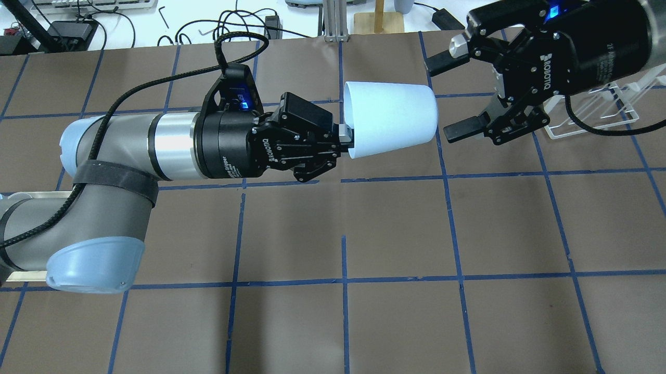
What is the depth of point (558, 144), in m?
0.899
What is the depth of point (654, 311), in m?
0.732
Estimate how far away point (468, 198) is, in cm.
84.7
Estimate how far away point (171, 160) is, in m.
0.380
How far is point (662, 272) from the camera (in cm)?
75.9
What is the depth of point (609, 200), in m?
0.831
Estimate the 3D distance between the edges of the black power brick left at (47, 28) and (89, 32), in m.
0.119
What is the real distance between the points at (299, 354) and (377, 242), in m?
0.282
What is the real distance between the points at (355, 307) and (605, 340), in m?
0.494
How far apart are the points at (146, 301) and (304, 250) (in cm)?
35.9
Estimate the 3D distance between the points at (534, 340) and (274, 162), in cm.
64.6
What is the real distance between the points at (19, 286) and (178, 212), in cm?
37.5
